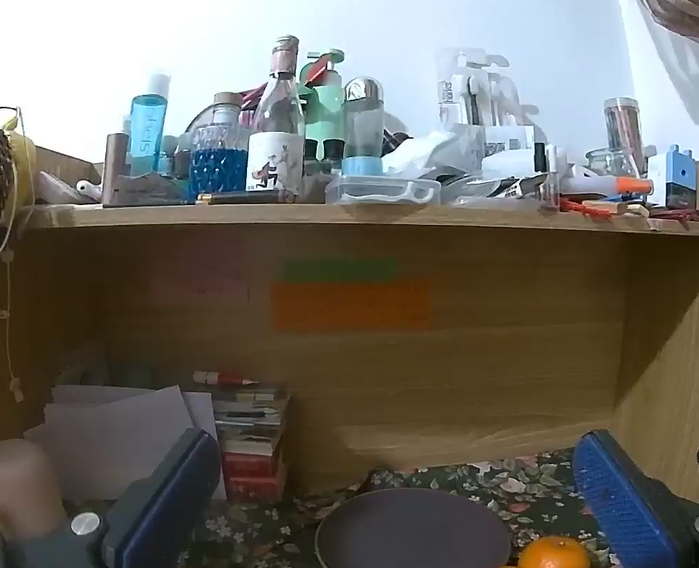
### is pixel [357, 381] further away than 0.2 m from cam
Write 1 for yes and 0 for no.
1

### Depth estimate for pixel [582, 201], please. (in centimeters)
About 38 cm.

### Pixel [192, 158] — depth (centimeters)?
I'd estimate 37 cm.

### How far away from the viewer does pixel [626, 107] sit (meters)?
Roughly 0.47 m.

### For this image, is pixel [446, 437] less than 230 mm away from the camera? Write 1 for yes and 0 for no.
0

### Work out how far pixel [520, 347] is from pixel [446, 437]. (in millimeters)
It's about 167 mm.

